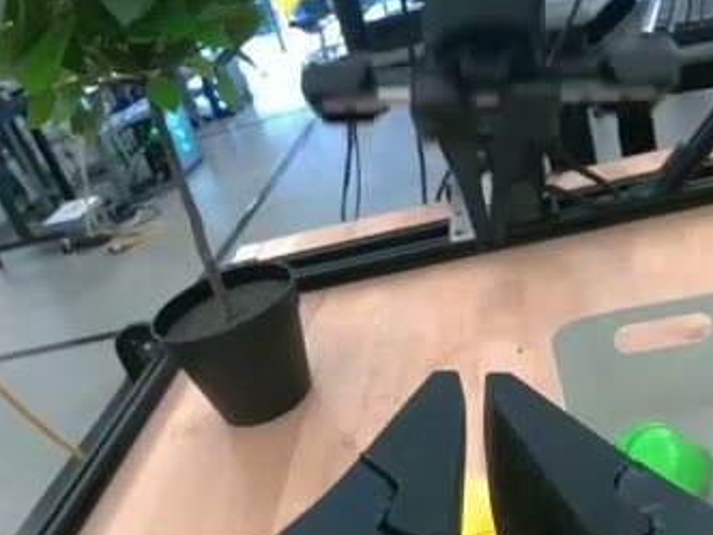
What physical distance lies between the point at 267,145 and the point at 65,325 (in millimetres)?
2243

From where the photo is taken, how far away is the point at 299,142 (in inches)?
196.72

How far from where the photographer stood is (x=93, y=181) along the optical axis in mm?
5053

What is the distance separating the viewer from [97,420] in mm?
2486

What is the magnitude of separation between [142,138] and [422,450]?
5.610 metres

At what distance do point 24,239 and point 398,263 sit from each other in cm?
441.4

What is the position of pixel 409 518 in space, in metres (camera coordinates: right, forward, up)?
(0.005, 0.062, -0.023)

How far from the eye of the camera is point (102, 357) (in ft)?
9.699

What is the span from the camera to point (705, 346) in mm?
411

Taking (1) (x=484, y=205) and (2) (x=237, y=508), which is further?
(2) (x=237, y=508)

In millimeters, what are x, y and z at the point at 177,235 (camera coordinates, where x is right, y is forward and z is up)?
(-1028, 4133, 184)

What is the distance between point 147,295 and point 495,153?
3275 millimetres

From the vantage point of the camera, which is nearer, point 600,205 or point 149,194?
point 600,205

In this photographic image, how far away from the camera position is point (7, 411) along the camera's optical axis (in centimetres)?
275.7

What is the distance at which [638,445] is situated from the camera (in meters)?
0.361

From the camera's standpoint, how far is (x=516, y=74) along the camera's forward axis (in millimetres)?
329

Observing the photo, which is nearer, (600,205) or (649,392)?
(649,392)

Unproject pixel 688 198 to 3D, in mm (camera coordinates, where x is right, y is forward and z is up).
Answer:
(332, 670, 69)

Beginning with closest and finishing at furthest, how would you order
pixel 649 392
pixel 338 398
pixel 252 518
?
pixel 649 392 < pixel 252 518 < pixel 338 398

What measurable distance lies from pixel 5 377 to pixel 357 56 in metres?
3.144

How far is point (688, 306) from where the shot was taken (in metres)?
0.407

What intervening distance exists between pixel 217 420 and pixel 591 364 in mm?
323

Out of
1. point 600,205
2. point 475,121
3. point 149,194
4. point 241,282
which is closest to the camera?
point 475,121
